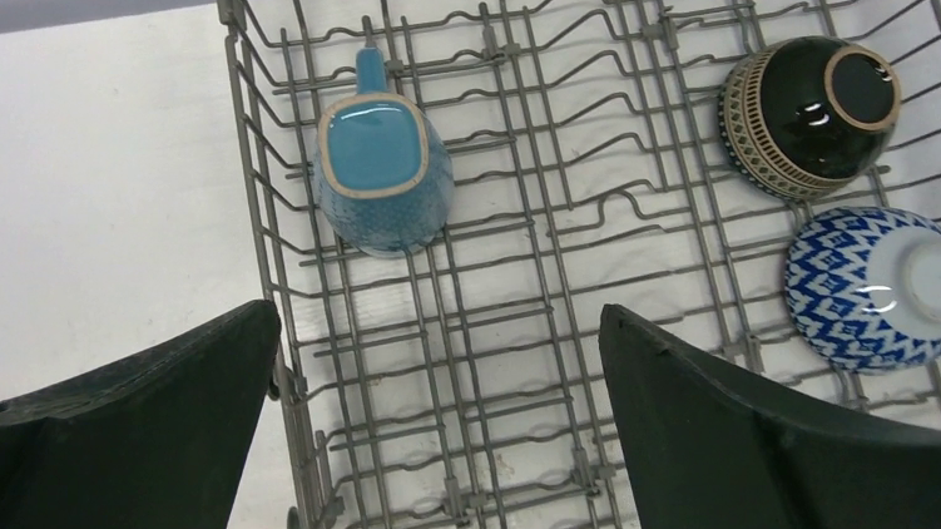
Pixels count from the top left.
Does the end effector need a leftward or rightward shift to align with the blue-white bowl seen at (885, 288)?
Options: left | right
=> right
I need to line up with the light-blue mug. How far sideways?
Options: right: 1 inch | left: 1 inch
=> left: 1 inch
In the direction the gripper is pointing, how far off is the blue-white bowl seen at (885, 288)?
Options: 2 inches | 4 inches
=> 4 inches
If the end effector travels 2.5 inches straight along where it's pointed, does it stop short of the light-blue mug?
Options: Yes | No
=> Yes
